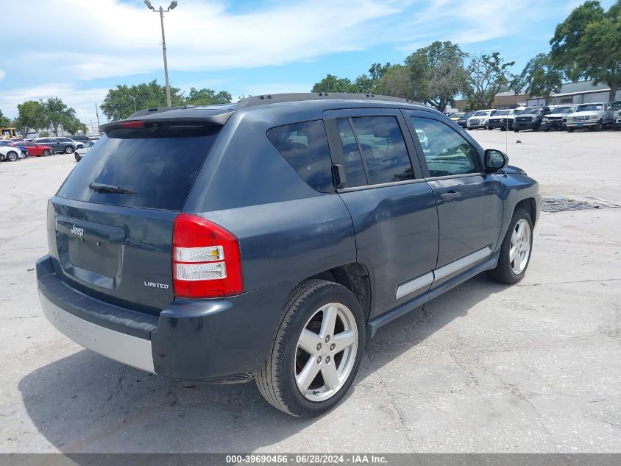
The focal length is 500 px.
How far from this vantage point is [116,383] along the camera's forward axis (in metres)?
3.46

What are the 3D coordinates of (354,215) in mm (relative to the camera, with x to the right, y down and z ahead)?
(266, -107, 3041)

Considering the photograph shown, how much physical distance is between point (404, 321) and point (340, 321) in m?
1.43

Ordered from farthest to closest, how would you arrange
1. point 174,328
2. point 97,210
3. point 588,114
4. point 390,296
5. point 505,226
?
point 588,114, point 505,226, point 390,296, point 97,210, point 174,328

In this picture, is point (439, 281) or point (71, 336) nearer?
point (71, 336)

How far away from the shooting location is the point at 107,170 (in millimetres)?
3021

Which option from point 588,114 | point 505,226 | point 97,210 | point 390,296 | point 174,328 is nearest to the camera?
point 174,328

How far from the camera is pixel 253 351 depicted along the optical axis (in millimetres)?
2551

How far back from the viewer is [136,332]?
2.50 m

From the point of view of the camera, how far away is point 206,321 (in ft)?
7.80

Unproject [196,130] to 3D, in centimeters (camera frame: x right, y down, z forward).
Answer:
(-63, -56, 274)

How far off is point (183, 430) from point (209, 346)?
0.83 m

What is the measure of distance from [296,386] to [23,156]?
46.9 meters

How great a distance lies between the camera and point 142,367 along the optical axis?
8.30 feet

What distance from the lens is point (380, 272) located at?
3.27 m

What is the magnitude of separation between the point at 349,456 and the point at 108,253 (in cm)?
169

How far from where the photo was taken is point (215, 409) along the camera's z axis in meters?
3.13

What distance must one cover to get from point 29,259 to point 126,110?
75756 mm

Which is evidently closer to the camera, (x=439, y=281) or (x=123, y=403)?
(x=123, y=403)

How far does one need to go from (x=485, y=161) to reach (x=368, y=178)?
5.59ft

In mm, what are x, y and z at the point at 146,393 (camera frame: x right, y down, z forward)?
(-1093, 1066, 3329)

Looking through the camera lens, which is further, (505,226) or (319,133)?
(505,226)

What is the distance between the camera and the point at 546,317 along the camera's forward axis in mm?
4337
